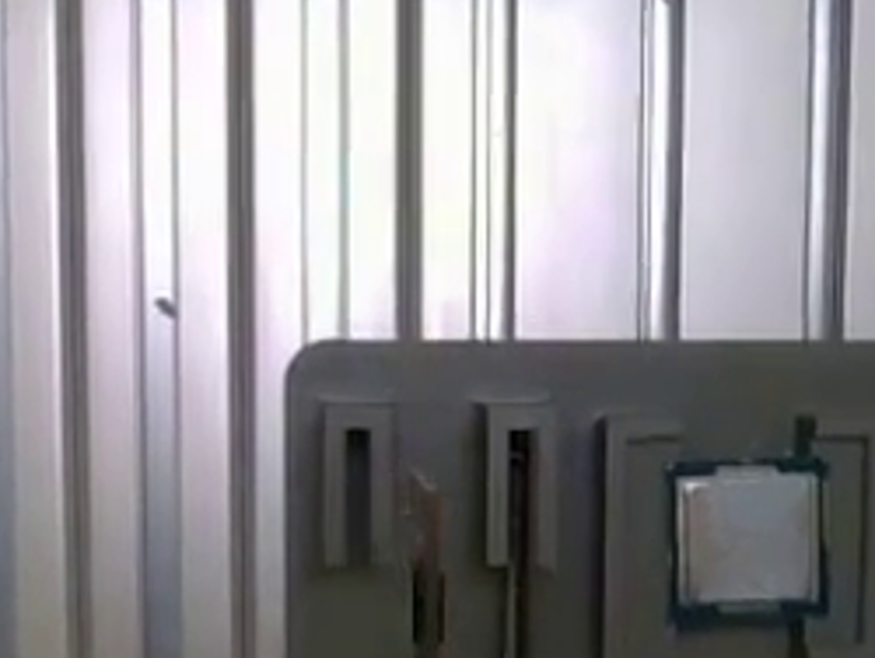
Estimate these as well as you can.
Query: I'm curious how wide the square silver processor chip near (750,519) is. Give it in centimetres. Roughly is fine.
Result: 3 cm
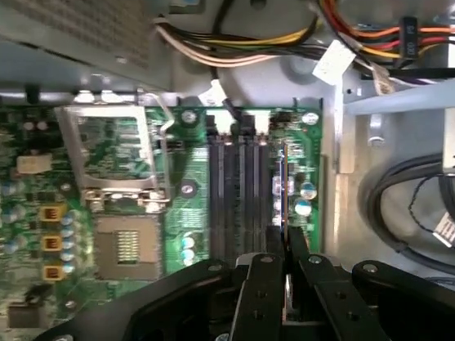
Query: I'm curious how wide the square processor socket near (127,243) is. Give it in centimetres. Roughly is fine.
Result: 4 cm
